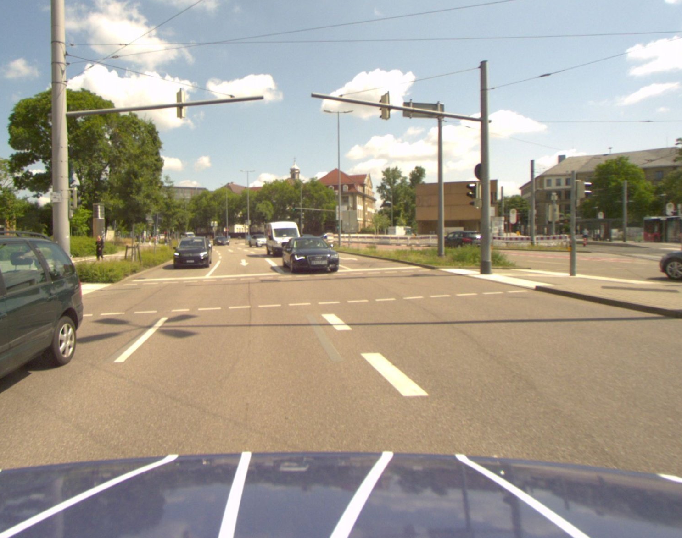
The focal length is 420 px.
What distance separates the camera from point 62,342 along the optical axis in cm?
481

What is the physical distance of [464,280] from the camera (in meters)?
15.2

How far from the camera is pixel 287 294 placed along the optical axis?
12.0 metres

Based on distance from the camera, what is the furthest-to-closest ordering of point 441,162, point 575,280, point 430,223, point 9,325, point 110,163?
point 430,223 → point 110,163 → point 441,162 → point 575,280 → point 9,325

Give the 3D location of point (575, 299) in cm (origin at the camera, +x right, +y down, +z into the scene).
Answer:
(490, 62, 1062)

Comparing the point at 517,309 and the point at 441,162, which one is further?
the point at 441,162

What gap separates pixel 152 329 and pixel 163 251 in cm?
2103

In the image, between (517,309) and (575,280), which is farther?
(575,280)

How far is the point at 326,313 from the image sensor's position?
30.6 ft

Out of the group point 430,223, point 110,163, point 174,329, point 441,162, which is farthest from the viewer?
point 430,223

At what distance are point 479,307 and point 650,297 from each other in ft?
12.3

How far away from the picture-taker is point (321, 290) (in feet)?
41.5

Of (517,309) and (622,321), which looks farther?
(517,309)

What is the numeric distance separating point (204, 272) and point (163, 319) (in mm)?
10723

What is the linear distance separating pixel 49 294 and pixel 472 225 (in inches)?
2295

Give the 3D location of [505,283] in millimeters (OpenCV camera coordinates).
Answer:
(4664, 395, 14065)

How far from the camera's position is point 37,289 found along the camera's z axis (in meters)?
4.39

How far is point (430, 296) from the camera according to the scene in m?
11.6

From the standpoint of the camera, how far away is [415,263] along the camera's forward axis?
66.3 feet

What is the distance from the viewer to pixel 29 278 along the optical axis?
14.0ft

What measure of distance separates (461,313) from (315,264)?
7875 mm

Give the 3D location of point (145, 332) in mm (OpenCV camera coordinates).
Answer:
(-3695, 1212, 7314)

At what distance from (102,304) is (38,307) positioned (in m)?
6.71
